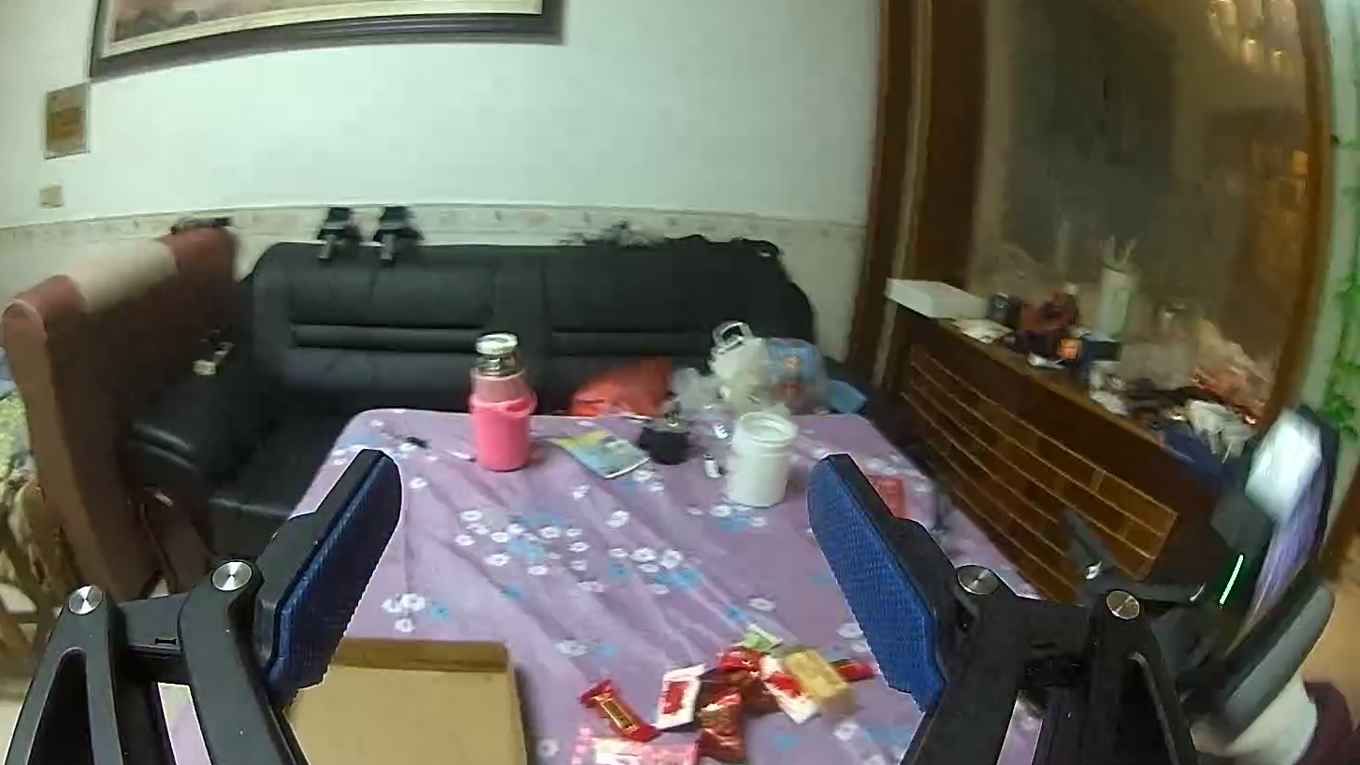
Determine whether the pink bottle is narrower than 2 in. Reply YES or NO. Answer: NO
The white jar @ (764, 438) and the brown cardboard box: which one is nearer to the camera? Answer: brown cardboard box
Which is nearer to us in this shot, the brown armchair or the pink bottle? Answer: pink bottle
